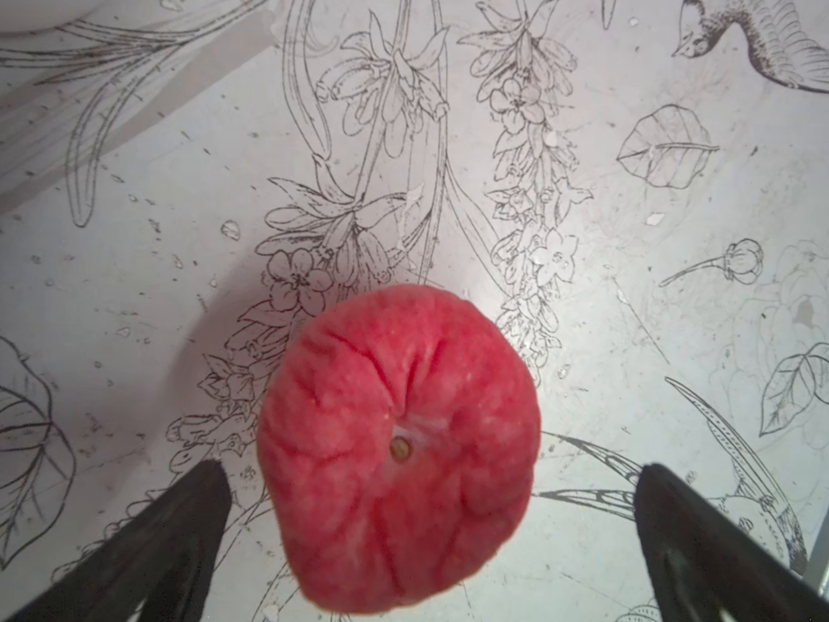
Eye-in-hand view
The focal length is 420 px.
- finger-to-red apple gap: 1.5 centimetres
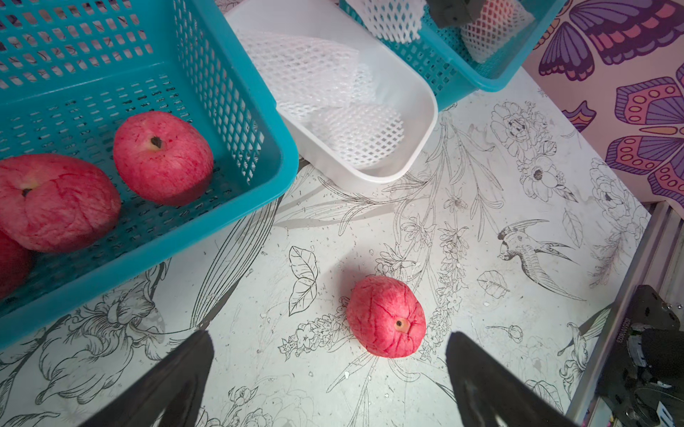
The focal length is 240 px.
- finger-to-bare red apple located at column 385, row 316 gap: 12.4 centimetres
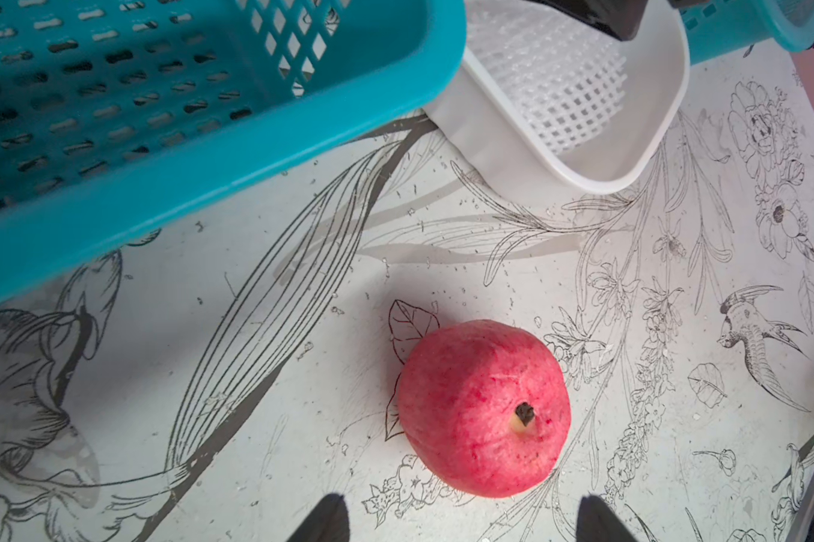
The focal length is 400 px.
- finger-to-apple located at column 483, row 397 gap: 6.0 centimetres
